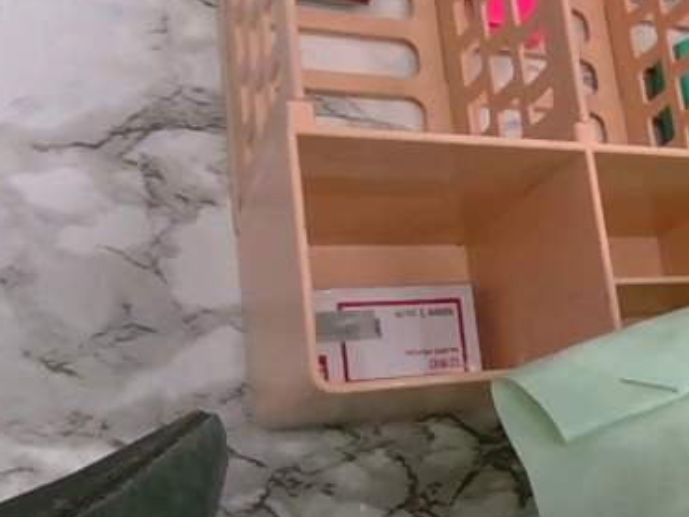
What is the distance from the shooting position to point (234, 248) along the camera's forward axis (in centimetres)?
27.9

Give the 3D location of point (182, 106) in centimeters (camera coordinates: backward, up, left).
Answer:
(-28.9, 5.0, 5.2)

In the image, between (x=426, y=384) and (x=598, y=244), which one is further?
(x=598, y=244)

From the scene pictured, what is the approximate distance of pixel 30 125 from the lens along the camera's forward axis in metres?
0.275

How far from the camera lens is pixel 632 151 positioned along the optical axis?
0.222 m

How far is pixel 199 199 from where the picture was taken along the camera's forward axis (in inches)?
11.05

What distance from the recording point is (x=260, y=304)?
240mm

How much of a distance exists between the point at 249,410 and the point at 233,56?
0.374 feet

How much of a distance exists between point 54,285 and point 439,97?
149 millimetres

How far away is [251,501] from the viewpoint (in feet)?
0.839

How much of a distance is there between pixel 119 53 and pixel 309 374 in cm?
15.6

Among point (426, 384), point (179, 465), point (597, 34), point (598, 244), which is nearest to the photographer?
point (179, 465)

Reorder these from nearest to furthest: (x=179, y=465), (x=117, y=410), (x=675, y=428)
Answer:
(x=179, y=465), (x=675, y=428), (x=117, y=410)

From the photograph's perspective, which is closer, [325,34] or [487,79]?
[487,79]

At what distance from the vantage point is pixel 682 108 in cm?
29.5

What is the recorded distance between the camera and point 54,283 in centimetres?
26.2

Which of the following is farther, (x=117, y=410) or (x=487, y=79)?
(x=487, y=79)

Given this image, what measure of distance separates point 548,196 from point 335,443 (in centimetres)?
10.7

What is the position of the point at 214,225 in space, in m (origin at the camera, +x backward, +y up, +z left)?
(-0.279, 0.010, 0.041)

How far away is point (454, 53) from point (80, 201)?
0.140 m

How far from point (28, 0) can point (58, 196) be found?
6.6 centimetres

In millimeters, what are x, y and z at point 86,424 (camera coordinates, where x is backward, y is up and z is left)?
(-252, -50, 74)

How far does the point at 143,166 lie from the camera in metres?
0.280
